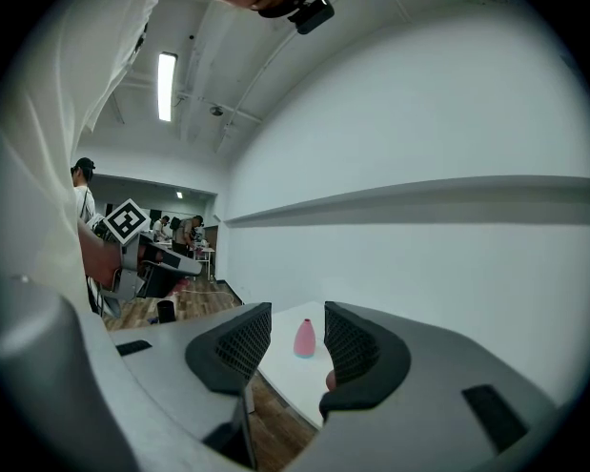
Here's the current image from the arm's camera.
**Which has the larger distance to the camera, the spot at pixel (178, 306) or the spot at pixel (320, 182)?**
The spot at pixel (178, 306) is the farther one.

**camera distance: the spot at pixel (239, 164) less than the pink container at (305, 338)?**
no

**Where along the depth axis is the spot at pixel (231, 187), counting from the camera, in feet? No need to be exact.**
I'd say 10ft.

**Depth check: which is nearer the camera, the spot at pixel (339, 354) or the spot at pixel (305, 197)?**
Going with the spot at pixel (339, 354).

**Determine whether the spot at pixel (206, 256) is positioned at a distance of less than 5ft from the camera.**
no

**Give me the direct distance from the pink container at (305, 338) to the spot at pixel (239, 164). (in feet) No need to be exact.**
Approximately 10ft.

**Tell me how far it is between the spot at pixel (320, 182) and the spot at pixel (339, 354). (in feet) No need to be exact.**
They're about 3ft apart.

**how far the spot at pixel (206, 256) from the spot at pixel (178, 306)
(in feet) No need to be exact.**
It comes to 6ft.

